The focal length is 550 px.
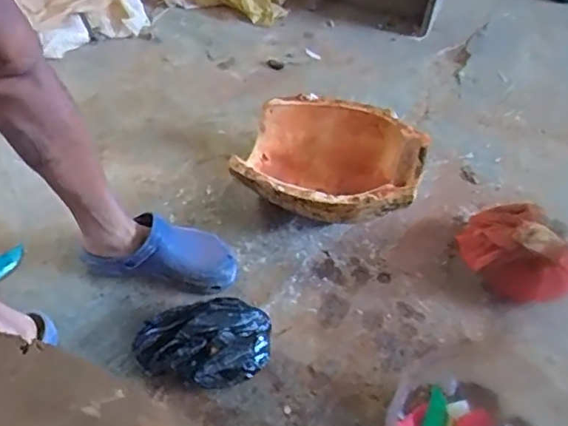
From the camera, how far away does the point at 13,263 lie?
96.3cm

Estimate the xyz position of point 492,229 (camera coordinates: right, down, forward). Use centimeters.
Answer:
(35.0, 2.8, 93.3)

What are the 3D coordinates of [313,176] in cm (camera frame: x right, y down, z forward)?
(5.9, -7.4, 111.3)

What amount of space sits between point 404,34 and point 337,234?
0.788 meters

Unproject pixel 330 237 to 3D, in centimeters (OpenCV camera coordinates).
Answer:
(8.9, 4.6, 104.3)

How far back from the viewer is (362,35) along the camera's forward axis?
1.486 metres

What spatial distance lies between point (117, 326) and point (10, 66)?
0.459 metres

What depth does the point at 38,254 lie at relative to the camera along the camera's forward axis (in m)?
0.974

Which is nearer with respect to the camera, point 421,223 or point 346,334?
point 346,334

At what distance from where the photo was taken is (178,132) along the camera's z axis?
4.041ft

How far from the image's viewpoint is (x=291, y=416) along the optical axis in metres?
0.812

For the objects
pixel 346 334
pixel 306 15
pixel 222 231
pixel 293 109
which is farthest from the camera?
pixel 306 15

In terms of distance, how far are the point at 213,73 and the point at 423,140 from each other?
1.990 feet

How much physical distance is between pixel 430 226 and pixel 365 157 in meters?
0.183

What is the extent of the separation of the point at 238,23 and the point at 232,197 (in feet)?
2.057

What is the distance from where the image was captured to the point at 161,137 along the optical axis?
1.204 m

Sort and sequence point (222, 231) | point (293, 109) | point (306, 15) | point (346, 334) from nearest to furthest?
point (346, 334), point (222, 231), point (293, 109), point (306, 15)

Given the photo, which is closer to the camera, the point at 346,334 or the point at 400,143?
the point at 346,334

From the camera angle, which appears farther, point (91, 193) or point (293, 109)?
point (293, 109)

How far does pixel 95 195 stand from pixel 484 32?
125.2 centimetres

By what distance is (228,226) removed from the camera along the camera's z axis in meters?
1.033

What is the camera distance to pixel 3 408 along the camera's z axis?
0.411m

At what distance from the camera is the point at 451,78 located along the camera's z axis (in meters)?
1.389
